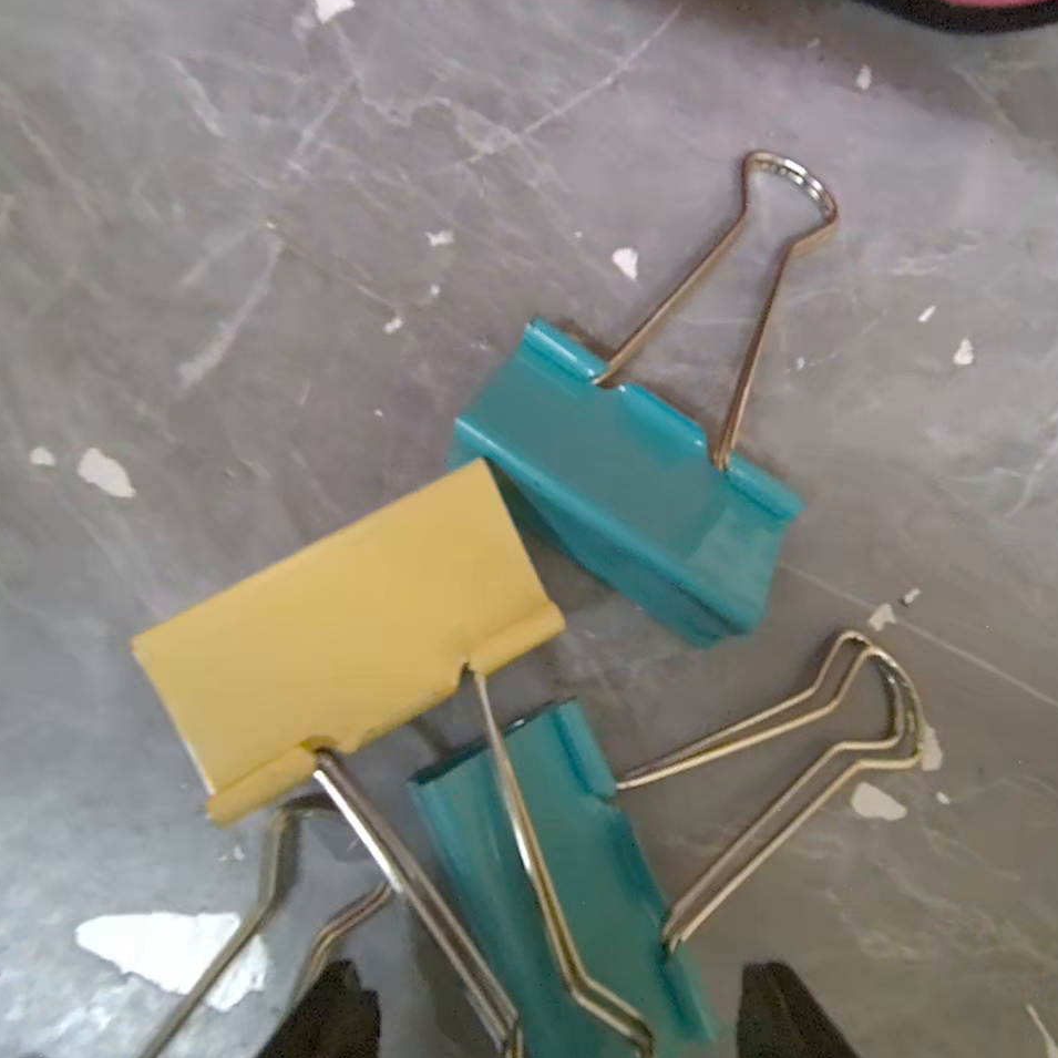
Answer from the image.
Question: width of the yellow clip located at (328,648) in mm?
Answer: 25mm

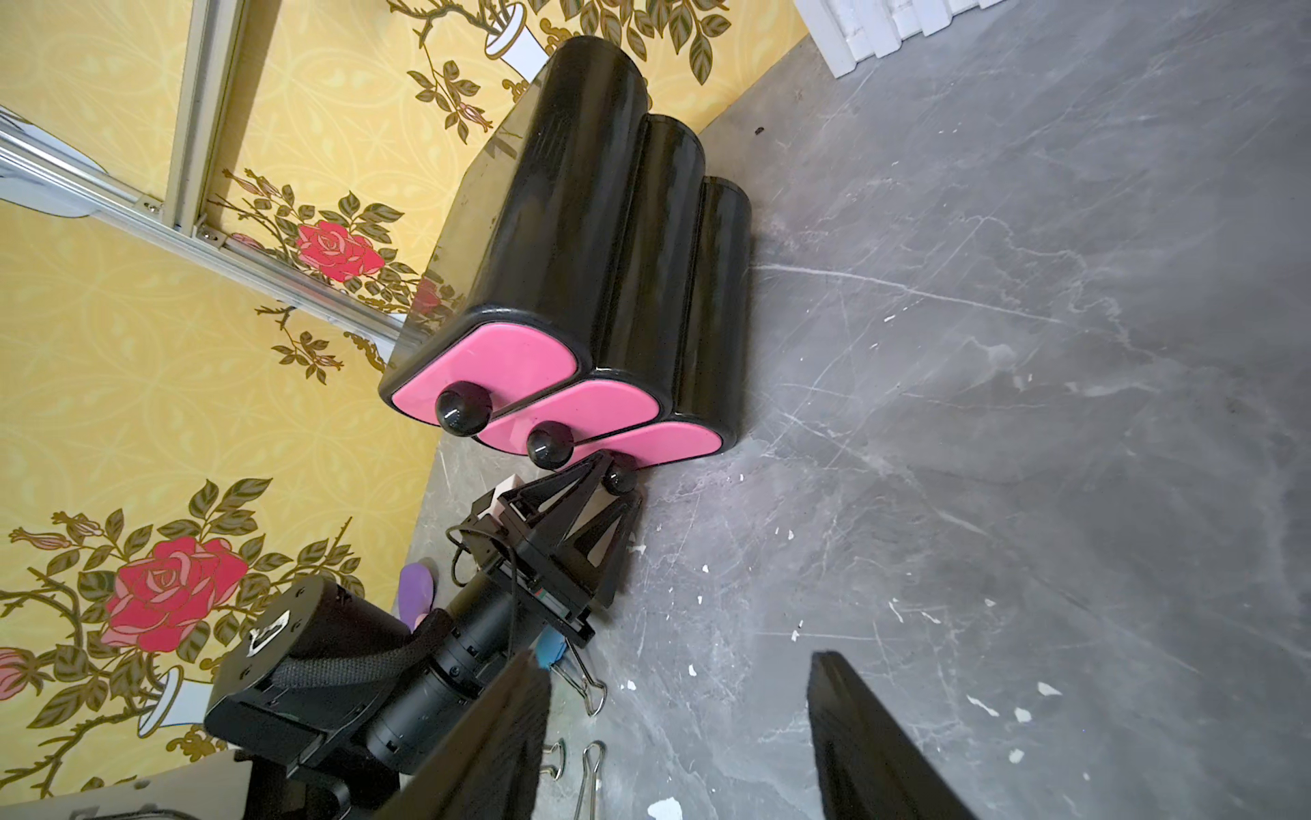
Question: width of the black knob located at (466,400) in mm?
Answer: 30mm

